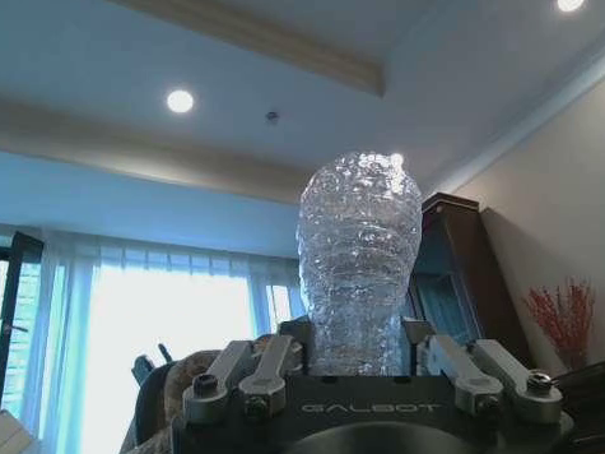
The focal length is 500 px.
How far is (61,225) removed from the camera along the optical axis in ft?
11.562

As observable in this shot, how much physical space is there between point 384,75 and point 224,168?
1.226 meters

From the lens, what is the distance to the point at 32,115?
2883mm

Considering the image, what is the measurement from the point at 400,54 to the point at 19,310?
291.3 centimetres

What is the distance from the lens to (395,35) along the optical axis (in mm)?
2829

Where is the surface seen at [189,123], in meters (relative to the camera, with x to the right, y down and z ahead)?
(-0.692, -0.638, 3.085)

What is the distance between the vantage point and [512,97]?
3.251m

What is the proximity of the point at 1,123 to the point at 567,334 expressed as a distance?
3323mm

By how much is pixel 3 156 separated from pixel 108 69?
2.547ft

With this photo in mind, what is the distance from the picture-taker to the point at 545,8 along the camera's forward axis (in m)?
2.654

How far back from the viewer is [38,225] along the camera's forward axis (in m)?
3.491

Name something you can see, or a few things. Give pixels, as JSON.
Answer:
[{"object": "crumpled clear plastic bottle", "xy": [361, 259]}]

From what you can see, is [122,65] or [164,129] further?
[164,129]

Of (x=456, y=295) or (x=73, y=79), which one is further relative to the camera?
(x=456, y=295)

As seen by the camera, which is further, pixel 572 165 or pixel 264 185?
pixel 264 185

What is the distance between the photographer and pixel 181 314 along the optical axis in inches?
152.01

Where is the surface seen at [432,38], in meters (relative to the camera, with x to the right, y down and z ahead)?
(0.730, -1.057, 2.739)

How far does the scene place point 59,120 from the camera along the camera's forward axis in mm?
2962
